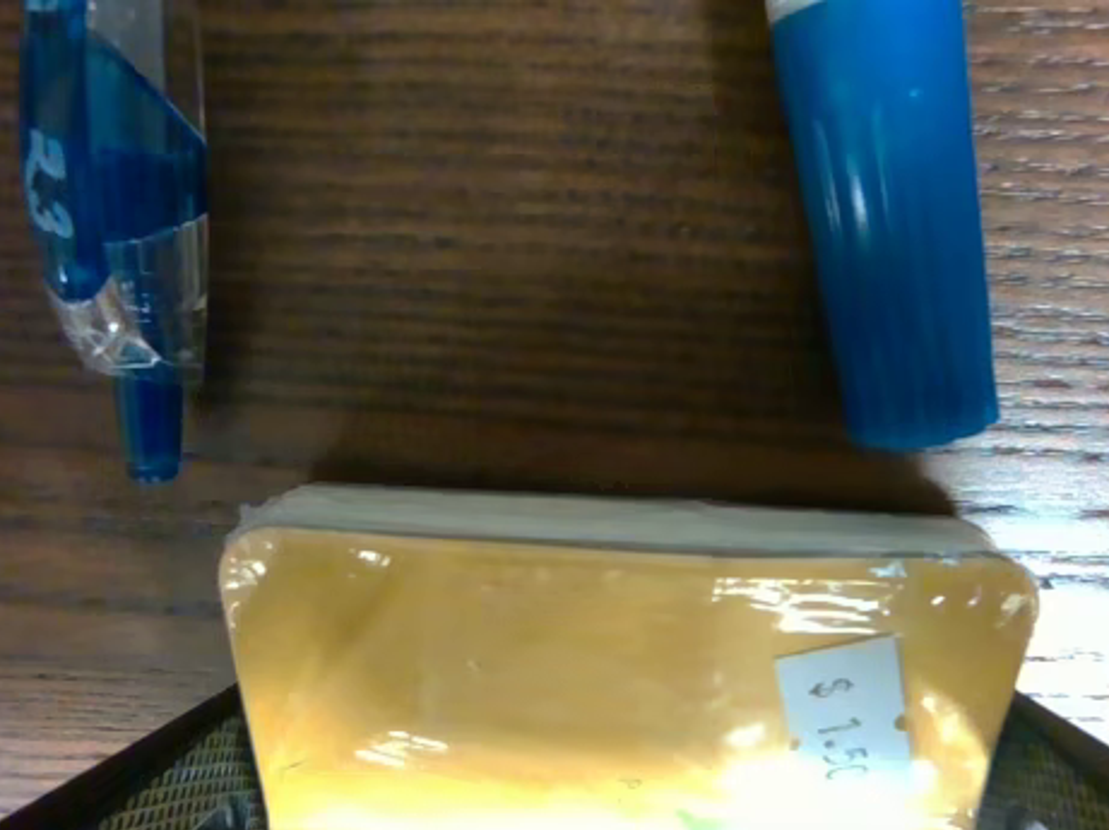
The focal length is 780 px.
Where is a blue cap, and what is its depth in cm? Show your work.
Pixel: (867, 51)
Opposite edges: (811, 228), (977, 212)
Size in pixels = sqrt((977 - 811)^2 + (228 - 212)^2) = 167 px
Actual size ≈ 1.4 cm
Distance = focal length * actual size / size in pixels = 780 * 1.4 / 167 = 6.5 cm
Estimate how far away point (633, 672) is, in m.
0.074
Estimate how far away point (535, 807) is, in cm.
7.9
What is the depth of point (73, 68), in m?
0.062
